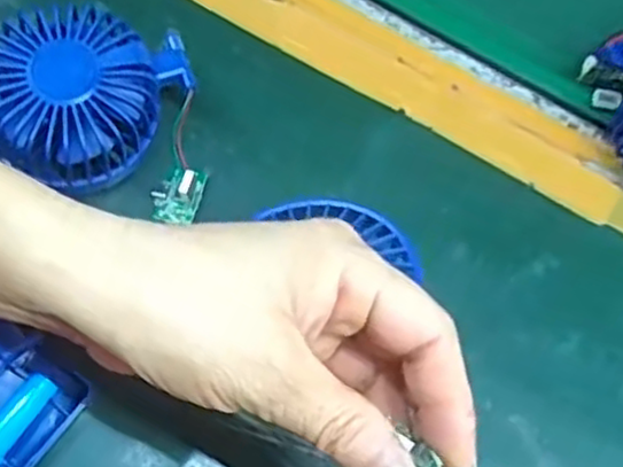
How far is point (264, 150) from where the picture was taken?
15.77 inches

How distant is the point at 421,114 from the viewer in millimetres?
424

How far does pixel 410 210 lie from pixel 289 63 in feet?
0.323

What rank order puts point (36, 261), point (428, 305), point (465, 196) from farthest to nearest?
1. point (465, 196)
2. point (428, 305)
3. point (36, 261)

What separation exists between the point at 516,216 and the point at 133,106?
199 mm

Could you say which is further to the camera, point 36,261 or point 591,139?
point 591,139

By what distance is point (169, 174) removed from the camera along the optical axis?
1.266 ft

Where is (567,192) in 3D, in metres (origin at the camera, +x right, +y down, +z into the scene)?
(0.123, -0.019, 0.427)

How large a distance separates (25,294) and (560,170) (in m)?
0.297

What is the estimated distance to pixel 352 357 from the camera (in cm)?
27.2

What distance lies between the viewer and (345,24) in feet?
1.428

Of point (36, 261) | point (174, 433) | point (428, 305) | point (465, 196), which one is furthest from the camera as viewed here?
point (465, 196)

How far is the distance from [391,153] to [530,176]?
7.0 cm

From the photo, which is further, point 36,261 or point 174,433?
point 174,433

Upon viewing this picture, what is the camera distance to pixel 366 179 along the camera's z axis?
1.342 feet

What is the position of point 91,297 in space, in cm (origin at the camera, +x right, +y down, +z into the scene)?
(-6.4, 1.8, 21.7)

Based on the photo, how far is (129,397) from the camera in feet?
1.115

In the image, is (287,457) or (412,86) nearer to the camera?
(287,457)

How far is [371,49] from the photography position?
43.2 centimetres

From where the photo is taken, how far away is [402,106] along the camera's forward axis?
423 millimetres

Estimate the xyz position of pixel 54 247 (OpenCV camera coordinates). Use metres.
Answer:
(-0.075, 0.004, 0.216)

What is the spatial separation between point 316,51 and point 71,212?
0.230m

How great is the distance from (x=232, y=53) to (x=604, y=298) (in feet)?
0.725
